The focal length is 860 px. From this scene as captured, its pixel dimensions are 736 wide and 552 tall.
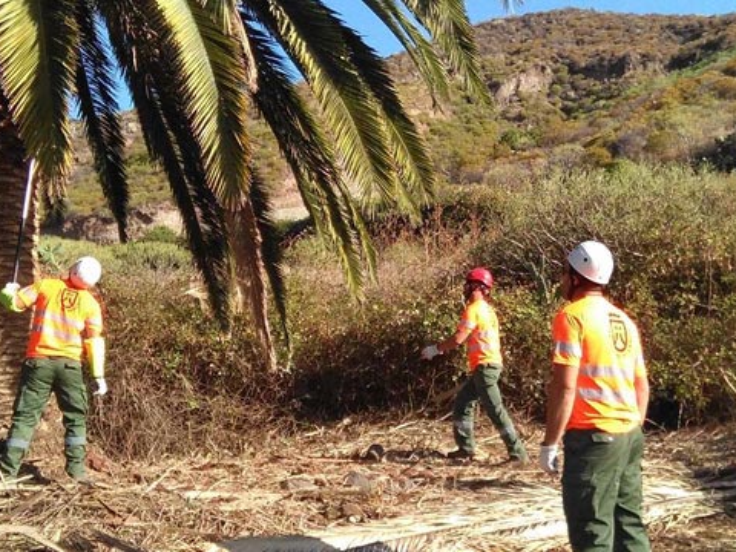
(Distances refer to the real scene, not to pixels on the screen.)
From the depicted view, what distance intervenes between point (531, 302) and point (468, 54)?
4.03 metres

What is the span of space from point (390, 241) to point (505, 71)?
104 ft

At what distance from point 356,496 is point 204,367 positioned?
3564 mm

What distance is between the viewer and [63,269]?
12.0 m

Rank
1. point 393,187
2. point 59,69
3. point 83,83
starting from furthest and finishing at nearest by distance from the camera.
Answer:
point 83,83 > point 393,187 > point 59,69

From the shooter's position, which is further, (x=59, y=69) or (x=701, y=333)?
(x=701, y=333)

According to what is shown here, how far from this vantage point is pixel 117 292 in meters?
10.1

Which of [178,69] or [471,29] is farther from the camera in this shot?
[471,29]

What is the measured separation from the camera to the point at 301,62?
598cm

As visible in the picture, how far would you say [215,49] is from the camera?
16.6 ft

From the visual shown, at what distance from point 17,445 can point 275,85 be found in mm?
3175

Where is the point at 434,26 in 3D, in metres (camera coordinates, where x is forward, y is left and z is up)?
(6.27, -0.49, 1.83)

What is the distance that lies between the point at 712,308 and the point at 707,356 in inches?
40.4

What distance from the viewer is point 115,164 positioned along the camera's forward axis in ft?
29.5

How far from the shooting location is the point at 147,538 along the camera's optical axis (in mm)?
5288

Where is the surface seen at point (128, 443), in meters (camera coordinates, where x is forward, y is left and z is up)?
(8.28, 2.26, -1.59)

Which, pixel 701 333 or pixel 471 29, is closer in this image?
pixel 471 29

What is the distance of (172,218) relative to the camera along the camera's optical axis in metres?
30.1

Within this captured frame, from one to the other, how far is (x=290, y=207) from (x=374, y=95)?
71.7 ft

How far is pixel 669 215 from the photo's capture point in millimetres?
10711

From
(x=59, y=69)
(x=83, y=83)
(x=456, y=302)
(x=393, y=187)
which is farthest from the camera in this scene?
(x=456, y=302)

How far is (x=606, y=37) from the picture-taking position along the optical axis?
162ft

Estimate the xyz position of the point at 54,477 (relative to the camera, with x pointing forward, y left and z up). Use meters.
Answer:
(6.46, 2.30, -1.48)
